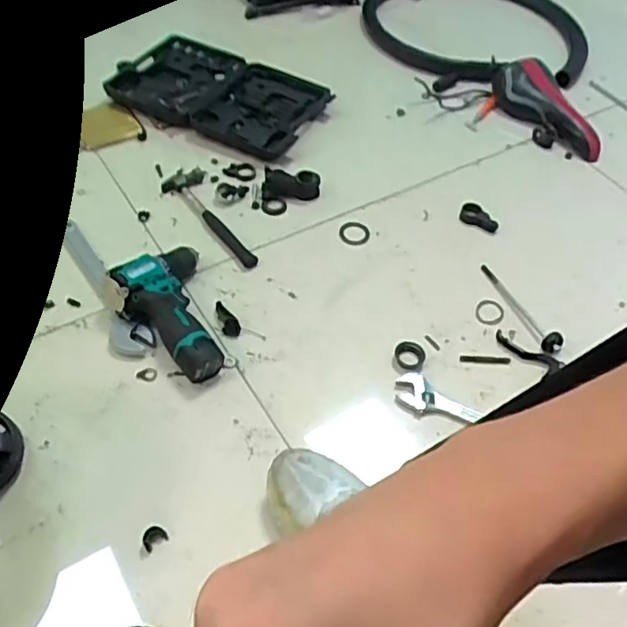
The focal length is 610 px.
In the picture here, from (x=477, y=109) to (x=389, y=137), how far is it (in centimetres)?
19.9

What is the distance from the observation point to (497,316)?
91.6cm

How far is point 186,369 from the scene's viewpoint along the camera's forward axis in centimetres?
80.2

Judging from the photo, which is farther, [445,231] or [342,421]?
[445,231]

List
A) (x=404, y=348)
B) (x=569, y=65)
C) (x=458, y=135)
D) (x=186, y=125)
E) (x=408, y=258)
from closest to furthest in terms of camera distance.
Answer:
(x=404, y=348)
(x=408, y=258)
(x=186, y=125)
(x=458, y=135)
(x=569, y=65)

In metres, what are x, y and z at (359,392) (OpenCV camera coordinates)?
(0.061, 0.104, 0.811)

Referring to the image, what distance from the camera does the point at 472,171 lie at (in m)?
1.141

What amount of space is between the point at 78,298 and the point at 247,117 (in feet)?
1.526

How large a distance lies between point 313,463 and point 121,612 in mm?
250

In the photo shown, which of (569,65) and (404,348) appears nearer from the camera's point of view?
(404,348)

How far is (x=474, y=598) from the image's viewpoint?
0.172 meters

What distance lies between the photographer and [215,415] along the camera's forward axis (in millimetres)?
787

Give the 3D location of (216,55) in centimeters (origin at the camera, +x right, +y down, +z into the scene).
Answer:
(-19.3, -51.3, 122.3)

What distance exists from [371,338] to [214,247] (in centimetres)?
28.3

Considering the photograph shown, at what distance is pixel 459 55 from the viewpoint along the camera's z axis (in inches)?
62.41

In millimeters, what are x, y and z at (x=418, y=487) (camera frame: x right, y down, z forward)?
(34, 56, 198)

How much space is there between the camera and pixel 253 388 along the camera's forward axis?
816 millimetres

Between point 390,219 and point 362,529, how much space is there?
35.10 inches

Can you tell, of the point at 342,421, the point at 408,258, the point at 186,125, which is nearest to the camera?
the point at 342,421

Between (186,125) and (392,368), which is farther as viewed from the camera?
(186,125)

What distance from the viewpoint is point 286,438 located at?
0.777 metres

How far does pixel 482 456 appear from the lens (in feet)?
0.650

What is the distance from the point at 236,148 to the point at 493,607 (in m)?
0.988
